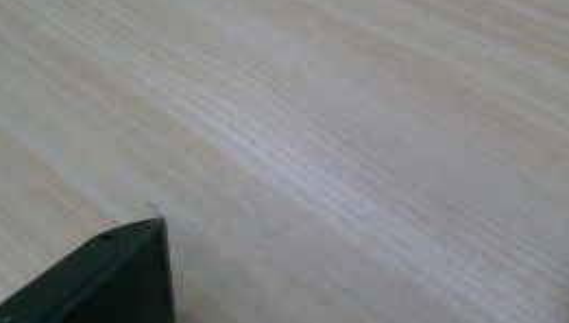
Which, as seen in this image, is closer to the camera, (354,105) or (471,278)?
(471,278)

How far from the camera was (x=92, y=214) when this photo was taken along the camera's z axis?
0.115m

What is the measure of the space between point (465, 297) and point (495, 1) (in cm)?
9.2

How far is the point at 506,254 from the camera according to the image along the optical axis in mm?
97

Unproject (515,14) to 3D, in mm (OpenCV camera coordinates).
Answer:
(67, -43, 134)

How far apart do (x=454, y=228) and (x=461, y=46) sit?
56 mm

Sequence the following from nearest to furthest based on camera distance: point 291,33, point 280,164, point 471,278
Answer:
1. point 471,278
2. point 280,164
3. point 291,33

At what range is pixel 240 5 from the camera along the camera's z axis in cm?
14.7

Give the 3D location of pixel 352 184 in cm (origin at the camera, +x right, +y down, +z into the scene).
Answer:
(1.6, 0.5, 11.1)

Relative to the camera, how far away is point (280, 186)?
0.371 feet

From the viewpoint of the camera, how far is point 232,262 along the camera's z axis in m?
0.105

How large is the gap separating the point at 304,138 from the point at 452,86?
0.138ft

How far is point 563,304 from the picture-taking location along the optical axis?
0.295 ft

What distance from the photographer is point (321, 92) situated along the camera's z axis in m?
0.126

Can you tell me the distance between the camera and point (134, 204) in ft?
0.378

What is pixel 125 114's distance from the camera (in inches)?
5.11

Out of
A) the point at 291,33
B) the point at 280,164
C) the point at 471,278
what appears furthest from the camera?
the point at 291,33

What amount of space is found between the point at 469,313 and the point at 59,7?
0.470 ft

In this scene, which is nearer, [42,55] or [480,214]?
[480,214]

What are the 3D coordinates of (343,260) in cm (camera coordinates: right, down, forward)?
(1.3, 2.2, 10.1)

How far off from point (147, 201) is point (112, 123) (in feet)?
0.085

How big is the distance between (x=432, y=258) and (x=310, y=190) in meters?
0.032
